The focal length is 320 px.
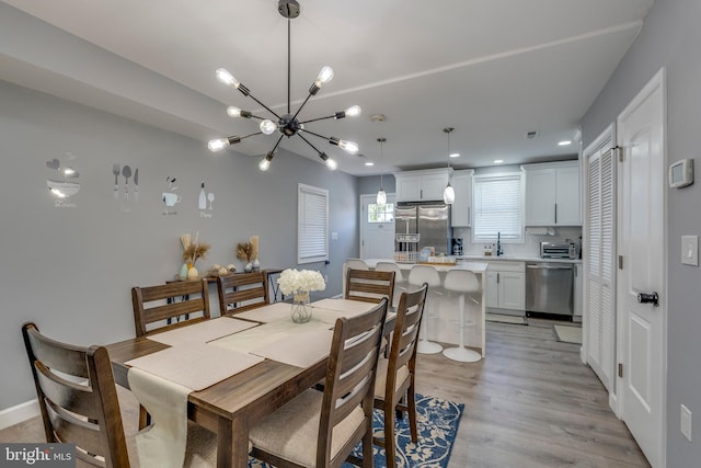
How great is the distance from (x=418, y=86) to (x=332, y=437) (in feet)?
8.92

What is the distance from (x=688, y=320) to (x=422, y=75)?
2289 mm

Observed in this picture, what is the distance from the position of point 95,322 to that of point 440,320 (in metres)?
3.48

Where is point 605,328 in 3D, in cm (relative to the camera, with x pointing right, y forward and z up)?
(217, 273, -80)

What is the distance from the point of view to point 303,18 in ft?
6.55

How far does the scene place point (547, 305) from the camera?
504 centimetres

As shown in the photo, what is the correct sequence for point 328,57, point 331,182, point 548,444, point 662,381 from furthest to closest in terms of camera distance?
point 331,182
point 328,57
point 548,444
point 662,381

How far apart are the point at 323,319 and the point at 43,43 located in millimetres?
2529

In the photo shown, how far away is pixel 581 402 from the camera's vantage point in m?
2.55

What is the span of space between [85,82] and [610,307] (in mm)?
4288

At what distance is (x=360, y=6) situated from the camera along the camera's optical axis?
1885 mm

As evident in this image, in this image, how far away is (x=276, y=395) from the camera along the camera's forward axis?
117 cm

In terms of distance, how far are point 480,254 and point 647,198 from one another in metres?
4.21

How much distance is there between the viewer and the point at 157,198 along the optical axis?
310 cm

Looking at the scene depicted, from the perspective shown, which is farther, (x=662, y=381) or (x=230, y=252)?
(x=230, y=252)

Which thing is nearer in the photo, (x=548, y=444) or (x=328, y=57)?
(x=548, y=444)

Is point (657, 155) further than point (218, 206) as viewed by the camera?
No

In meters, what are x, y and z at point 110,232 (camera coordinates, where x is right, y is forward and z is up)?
(-2.07, 2.75, 0.01)

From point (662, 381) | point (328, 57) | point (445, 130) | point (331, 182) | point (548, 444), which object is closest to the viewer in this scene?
point (662, 381)

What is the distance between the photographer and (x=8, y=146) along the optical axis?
2.20 meters

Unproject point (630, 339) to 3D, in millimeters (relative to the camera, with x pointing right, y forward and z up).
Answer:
(1888, 2158, -709)

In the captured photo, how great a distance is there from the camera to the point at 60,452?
3.61ft

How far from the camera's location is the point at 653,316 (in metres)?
1.80
